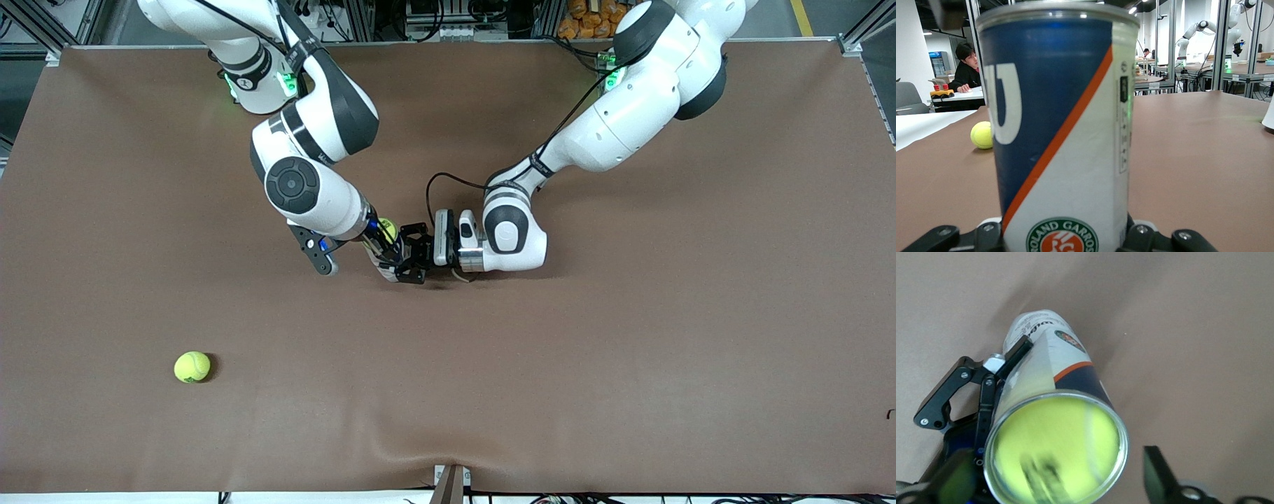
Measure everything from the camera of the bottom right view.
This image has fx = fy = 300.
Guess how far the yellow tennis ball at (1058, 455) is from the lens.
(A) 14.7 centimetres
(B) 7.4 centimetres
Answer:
A
